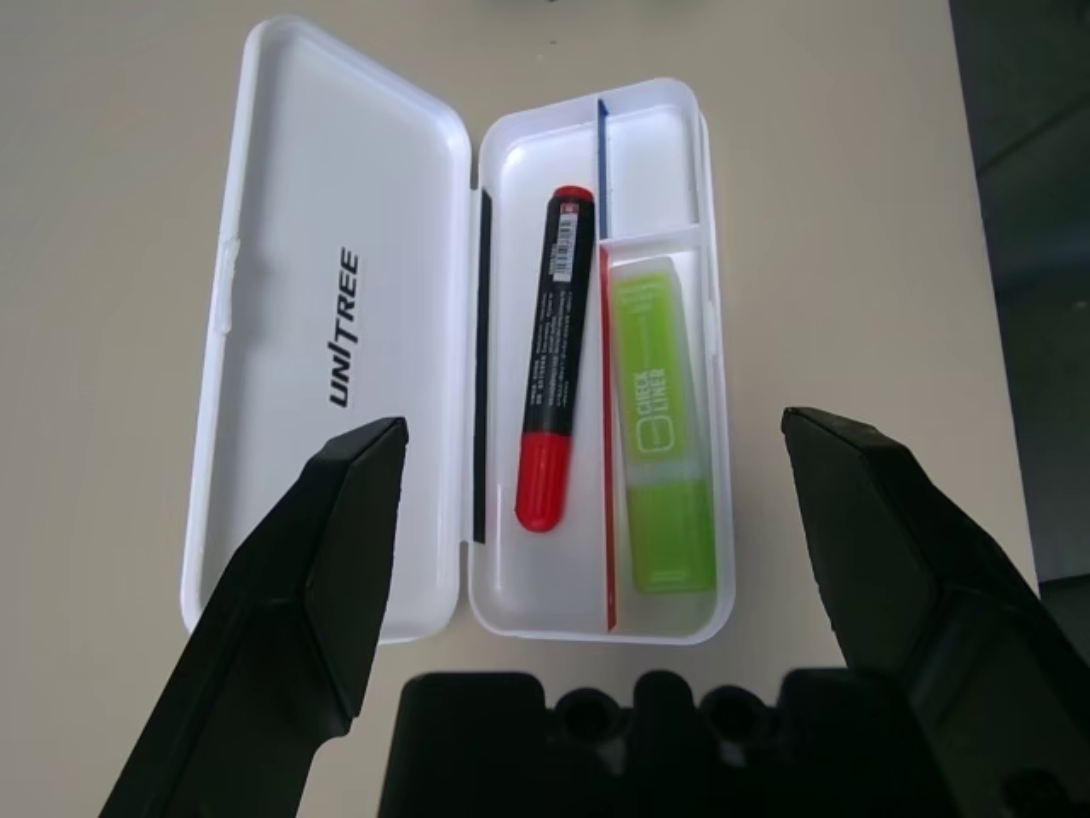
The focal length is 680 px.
### How much distance separates the camera from the lime-green highlighter?
22.5 cm

### The red marker length?
12.5 cm

### What would you say the width of the red marker is?
1.8 cm

### distance camera the red marker
23.5 cm

